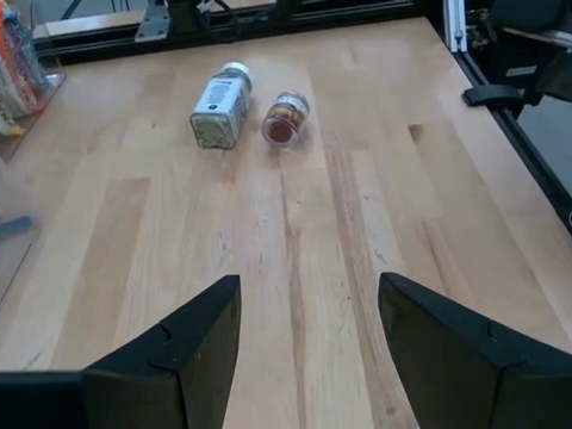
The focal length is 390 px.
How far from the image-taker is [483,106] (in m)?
0.433

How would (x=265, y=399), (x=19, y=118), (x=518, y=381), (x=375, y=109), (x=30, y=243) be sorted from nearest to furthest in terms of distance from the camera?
(x=518, y=381)
(x=265, y=399)
(x=30, y=243)
(x=375, y=109)
(x=19, y=118)

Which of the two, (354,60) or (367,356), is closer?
(367,356)

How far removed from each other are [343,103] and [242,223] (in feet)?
0.676

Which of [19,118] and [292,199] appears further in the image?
[19,118]

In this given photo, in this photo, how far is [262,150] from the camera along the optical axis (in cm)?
41.9

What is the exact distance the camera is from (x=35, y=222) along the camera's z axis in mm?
381

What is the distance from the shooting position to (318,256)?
0.325 metres

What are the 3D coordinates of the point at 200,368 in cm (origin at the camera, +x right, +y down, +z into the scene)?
(-1.5, 2.7, 6.7)

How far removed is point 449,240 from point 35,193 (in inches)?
16.60

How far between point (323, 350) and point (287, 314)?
39mm

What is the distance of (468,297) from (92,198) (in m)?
0.364

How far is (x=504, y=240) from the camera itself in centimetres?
32.0

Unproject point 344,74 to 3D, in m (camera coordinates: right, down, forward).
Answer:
(0.075, -0.180, 0.501)

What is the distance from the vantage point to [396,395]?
0.251 m

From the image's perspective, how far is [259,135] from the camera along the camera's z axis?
43.8 cm

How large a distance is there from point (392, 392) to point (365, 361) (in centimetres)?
2.6

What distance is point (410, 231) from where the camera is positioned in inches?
13.14

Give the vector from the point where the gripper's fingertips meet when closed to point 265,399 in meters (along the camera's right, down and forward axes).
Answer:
(-0.020, 0.104, 0.146)

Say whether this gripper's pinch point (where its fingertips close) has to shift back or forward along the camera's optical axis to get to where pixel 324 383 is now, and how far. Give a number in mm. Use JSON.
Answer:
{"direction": "forward", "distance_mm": 150}

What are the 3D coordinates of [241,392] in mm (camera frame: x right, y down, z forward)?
(-31, 122, 260)

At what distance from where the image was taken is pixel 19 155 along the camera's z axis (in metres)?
0.457

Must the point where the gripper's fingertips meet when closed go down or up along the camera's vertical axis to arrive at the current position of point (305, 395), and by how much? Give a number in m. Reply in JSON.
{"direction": "down", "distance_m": 0.100}

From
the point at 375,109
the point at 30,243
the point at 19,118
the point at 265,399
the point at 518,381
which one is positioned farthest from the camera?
the point at 19,118

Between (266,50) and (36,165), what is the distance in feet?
1.120

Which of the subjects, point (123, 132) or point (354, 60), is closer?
point (123, 132)

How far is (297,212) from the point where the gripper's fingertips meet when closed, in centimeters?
25.1
